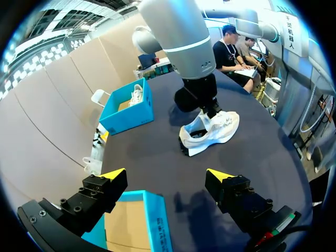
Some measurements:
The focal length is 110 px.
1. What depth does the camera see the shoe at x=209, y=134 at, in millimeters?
368 millimeters
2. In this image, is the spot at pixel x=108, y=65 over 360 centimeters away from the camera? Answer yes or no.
no
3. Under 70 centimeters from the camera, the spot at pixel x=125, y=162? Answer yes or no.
yes
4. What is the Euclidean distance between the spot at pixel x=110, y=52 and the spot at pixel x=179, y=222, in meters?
3.067 meters
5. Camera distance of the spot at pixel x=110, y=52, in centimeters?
195.1 centimeters
